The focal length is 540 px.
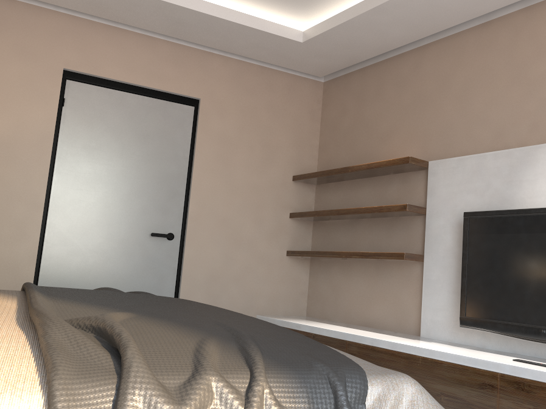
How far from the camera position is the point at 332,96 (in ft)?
15.6

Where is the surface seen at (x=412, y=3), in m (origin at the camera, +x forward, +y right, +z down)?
(3.33, 0.88, -1.28)

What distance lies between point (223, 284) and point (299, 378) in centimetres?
345

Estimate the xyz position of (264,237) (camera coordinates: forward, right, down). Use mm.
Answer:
(4530, -68, 281)

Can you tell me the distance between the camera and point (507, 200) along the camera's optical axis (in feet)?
10.1

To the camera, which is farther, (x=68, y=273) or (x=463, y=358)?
(x=68, y=273)

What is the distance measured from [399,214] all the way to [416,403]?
9.17ft

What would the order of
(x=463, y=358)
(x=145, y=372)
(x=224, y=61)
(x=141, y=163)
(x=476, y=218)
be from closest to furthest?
(x=145, y=372), (x=463, y=358), (x=476, y=218), (x=141, y=163), (x=224, y=61)

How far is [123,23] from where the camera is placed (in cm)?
412

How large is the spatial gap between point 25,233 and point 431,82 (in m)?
3.01

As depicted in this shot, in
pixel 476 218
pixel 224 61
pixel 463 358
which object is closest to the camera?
pixel 463 358

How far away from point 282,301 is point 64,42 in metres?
2.58

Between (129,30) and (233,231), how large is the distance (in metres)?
1.75

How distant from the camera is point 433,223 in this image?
11.6ft

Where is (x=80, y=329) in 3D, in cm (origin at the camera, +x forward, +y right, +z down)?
(103, -35, 23)

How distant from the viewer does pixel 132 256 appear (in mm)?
4161

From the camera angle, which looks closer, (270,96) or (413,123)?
(413,123)

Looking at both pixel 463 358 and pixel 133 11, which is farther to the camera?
pixel 133 11

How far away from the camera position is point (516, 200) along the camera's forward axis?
3.02 meters

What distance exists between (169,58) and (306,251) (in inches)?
74.1

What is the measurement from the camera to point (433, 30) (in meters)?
3.64

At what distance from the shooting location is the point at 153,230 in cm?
424

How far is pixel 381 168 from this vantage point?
380 centimetres
